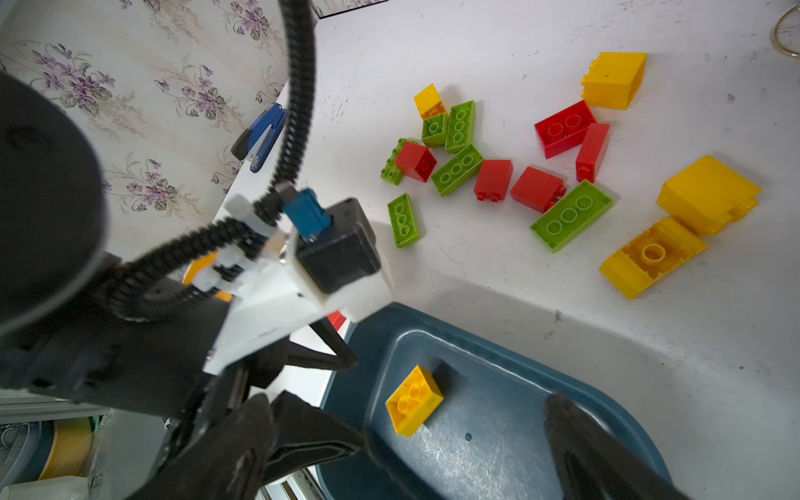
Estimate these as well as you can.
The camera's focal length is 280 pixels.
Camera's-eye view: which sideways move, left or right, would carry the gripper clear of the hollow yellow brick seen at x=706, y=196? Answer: left
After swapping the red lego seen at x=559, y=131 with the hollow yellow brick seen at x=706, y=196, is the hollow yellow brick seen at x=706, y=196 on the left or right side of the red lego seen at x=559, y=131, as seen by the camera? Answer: left
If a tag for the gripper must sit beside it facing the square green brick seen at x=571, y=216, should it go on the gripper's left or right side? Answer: right
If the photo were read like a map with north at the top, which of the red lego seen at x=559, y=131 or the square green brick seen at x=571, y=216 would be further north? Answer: the red lego
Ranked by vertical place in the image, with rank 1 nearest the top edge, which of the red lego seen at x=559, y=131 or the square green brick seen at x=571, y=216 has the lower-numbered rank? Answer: the red lego
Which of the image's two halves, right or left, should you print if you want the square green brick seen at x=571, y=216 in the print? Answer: right
